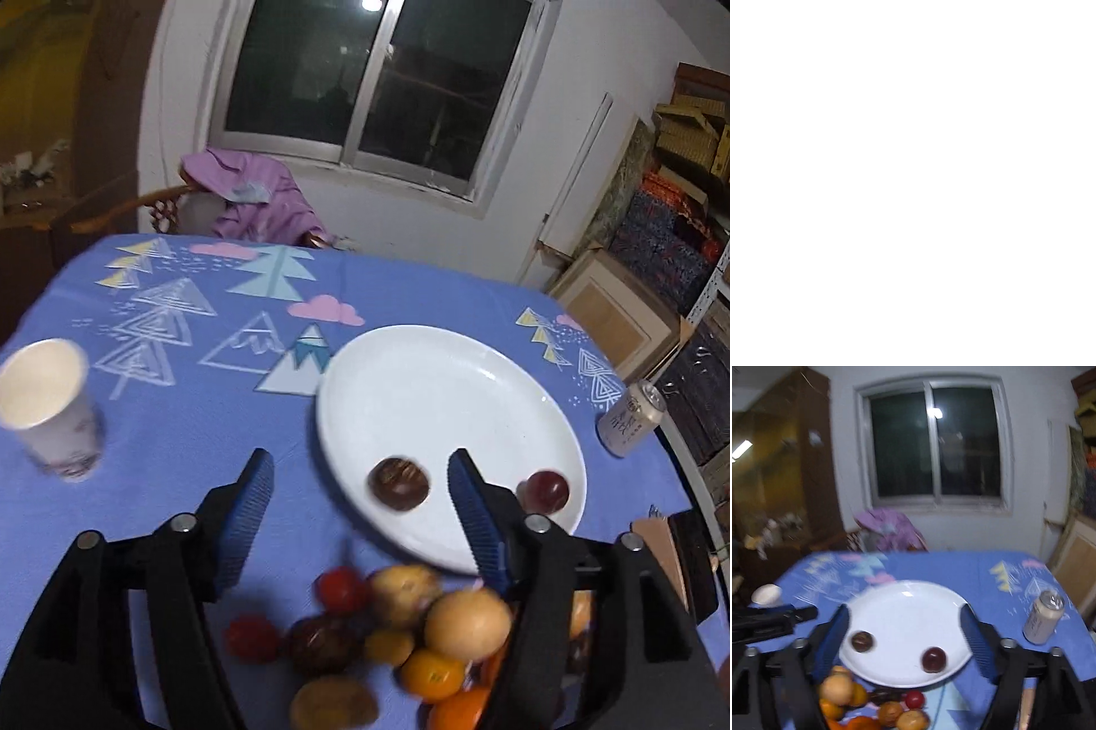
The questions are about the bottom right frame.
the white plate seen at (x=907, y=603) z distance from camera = 38.9 centimeters.
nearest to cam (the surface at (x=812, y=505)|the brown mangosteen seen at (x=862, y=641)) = The brown mangosteen seen at (x=862, y=641).
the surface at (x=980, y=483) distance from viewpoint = 132.1 centimeters.
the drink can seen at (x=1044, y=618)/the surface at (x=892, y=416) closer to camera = The drink can seen at (x=1044, y=618).
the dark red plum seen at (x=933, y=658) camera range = 22.3 centimeters.
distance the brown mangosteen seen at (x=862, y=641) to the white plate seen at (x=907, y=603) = 14.4 centimeters.
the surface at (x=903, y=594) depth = 40.3 centimeters.
